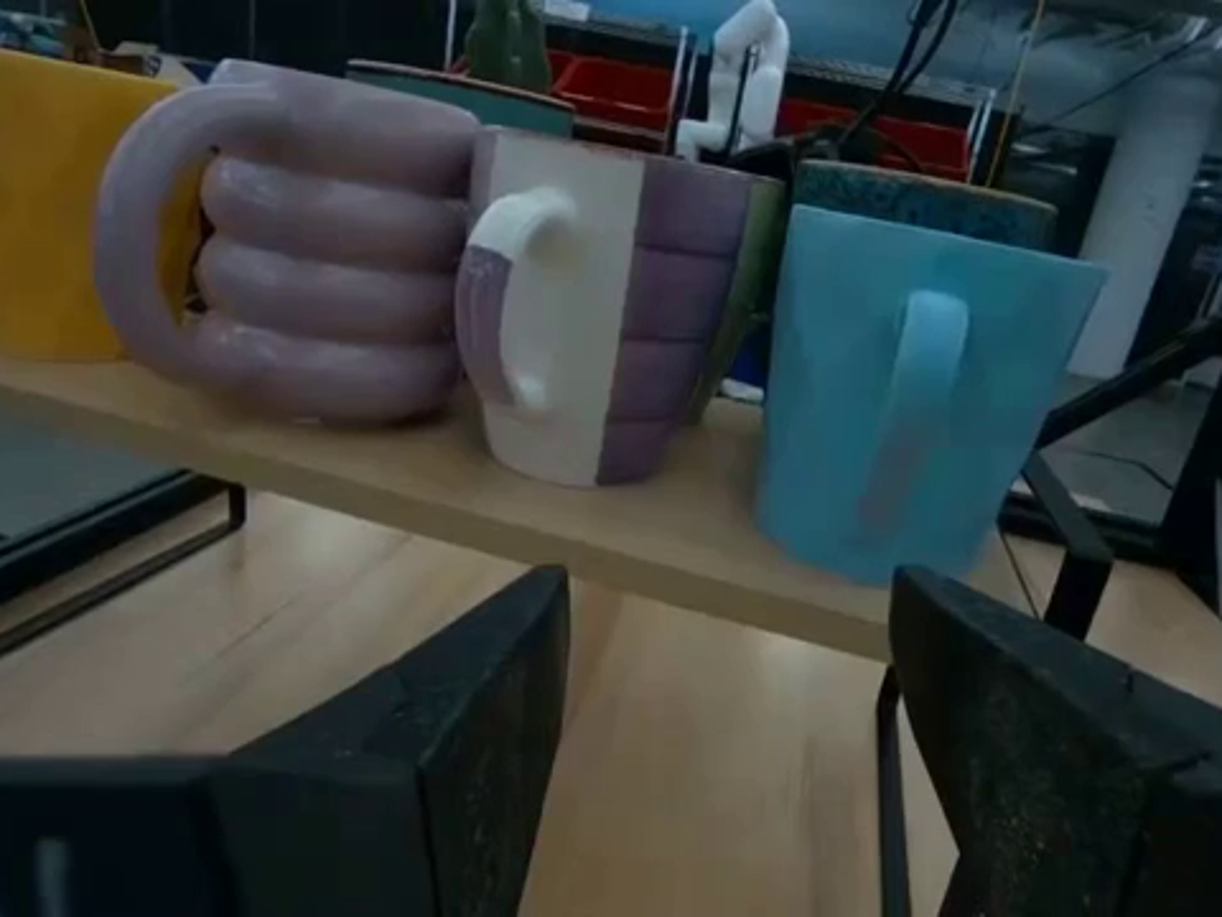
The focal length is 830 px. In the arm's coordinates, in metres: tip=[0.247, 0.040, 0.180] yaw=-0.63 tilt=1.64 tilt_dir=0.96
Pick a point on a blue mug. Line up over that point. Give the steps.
Blue mug: at (927, 322)
Spot straight below the gripper: below the image
Gap right in the image ~ 0.040 m
Gap up in the image ~ 0.089 m
Image right, in the arm's axes = (cos(yaw), sin(yaw)) = (cos(-0.63), sin(-0.63)) = (0.808, -0.589)
Image up, in the arm's axes = (-sin(yaw), cos(yaw)) = (0.589, 0.808)
Move = gap right * image right + gap up * image up = 0.040 * (0.808, -0.589) + 0.089 * (0.589, 0.808) = (0.085, 0.048) m
Target = tip + move = (0.247, 0.040) + (0.085, 0.048) = (0.332, 0.088) m
Distance to move = sqrt(0.085**2 + 0.048**2) = 0.098 m
Lined up to begin with (within 0.02 m)? 0.098 >= 0.02, so no
